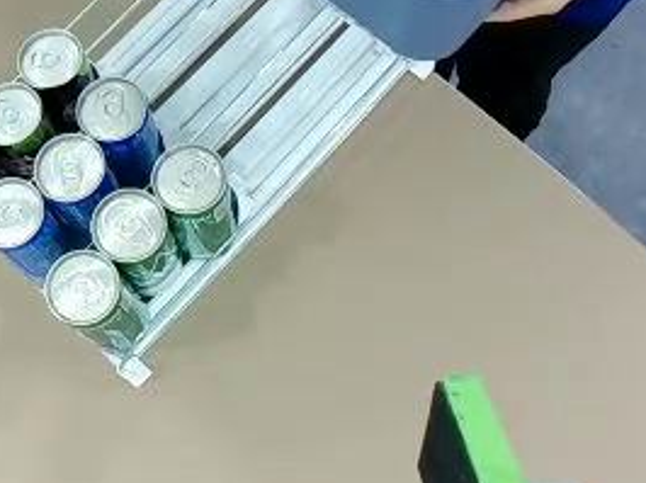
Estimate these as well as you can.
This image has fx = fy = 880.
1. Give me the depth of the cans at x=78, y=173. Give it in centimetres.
59.4
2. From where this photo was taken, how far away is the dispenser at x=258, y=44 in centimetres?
77.2
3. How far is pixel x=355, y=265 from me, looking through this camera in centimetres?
72.5
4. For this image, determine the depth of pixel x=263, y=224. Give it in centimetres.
73.1
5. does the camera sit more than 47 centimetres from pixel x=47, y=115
Yes
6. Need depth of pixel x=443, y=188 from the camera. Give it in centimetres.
74.5
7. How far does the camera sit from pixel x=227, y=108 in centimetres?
75.4
